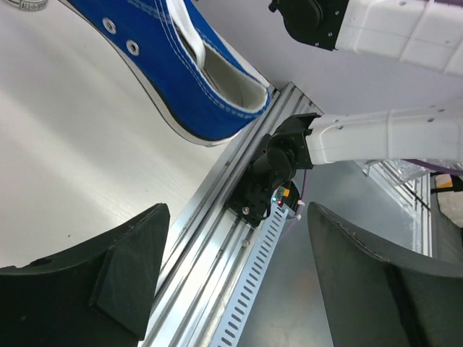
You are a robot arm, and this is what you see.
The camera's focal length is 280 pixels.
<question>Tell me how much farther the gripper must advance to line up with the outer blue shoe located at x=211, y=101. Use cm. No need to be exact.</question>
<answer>5 centimetres from the fingertips.</answer>
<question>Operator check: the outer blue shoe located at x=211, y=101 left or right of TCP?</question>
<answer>That's left.</answer>
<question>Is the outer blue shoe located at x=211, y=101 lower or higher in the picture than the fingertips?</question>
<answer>The outer blue shoe located at x=211, y=101 is higher in the picture.</answer>
